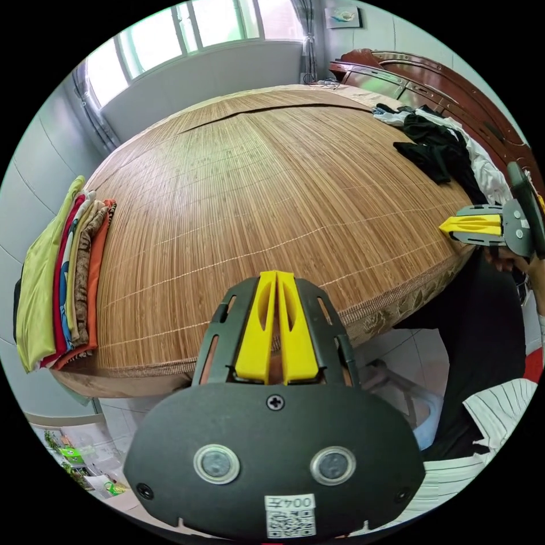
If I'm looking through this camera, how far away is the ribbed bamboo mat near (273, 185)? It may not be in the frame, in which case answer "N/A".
0.349 m
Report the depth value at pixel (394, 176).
0.343 m
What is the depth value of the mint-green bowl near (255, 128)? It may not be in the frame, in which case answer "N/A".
N/A
